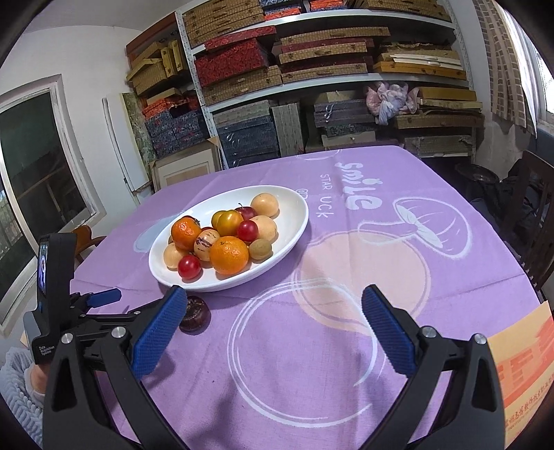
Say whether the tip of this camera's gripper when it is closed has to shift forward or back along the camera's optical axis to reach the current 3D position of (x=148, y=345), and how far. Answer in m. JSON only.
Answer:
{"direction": "back", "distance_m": 0.064}

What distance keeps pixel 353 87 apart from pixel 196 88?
1.05 m

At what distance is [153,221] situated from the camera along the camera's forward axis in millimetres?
520

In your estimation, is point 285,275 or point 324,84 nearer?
point 285,275

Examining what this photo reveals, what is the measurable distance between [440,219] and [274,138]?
1.23m

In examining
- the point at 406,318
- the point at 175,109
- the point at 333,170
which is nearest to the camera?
the point at 406,318

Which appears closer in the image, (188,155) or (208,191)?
(208,191)

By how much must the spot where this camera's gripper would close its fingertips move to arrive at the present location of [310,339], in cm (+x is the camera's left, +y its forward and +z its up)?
(-3.2, 4.2, -6.4)

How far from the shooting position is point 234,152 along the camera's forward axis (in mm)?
1401

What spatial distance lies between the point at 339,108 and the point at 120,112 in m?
1.60

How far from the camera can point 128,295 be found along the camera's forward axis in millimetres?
277

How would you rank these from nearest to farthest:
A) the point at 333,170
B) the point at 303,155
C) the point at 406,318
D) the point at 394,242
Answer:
the point at 406,318, the point at 394,242, the point at 333,170, the point at 303,155

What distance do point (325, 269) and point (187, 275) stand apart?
0.566ft

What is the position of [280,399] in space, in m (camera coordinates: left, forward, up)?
(-0.005, 0.129, -0.137)

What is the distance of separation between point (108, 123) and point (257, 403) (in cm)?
178.7

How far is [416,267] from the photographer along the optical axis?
0.660ft

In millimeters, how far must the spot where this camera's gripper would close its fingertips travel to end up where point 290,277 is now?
118

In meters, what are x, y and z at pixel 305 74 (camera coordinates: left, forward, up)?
(-0.189, 1.011, 0.909)

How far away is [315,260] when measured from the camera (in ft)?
0.84

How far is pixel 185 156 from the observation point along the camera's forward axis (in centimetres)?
137.3

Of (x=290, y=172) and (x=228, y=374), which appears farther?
(x=290, y=172)

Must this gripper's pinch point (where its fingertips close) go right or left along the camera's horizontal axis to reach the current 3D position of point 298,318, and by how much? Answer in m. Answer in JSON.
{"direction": "right", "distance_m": 0.023}

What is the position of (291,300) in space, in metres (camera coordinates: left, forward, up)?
(-0.019, 0.215, -0.076)

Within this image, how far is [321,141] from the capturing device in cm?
129.8

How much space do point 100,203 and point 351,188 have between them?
5.025 feet

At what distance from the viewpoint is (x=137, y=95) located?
1.24 m

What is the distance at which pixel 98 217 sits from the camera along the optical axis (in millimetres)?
1105
